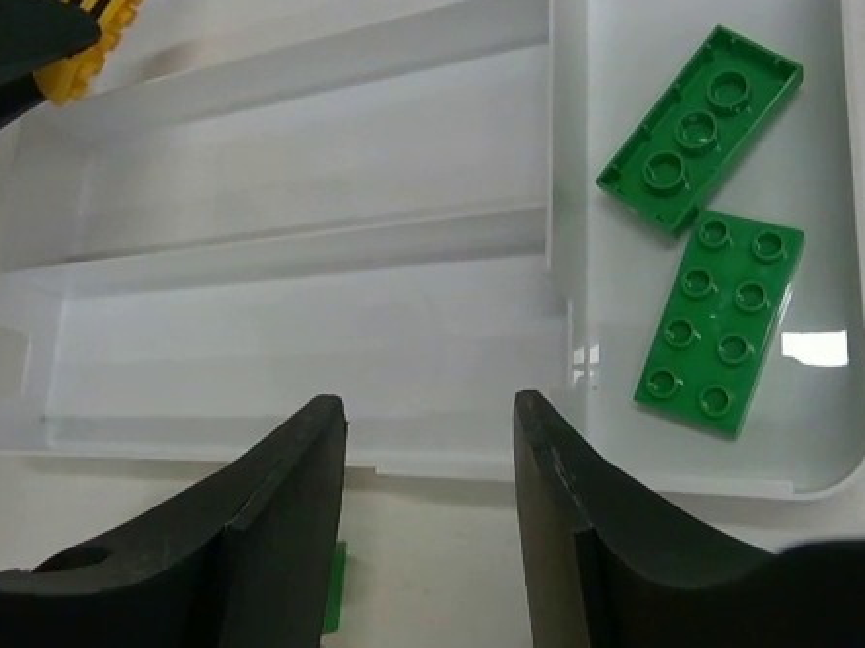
What should the robot do to move the green brick at x=727, y=299 to where the long green lego at x=735, y=84 is? Give the distances along the camera's left/right, up/down and forward/back.
Right by 9 millimeters; up by 68 millimeters; forward by 16 millimeters
Does the green brick at x=727, y=299 come in narrower than 16 millimeters? (yes/no)
No
Is the long green lego at x=735, y=84 too wide for fingers limited to a 18 millimeters opening? (yes/no)
Yes
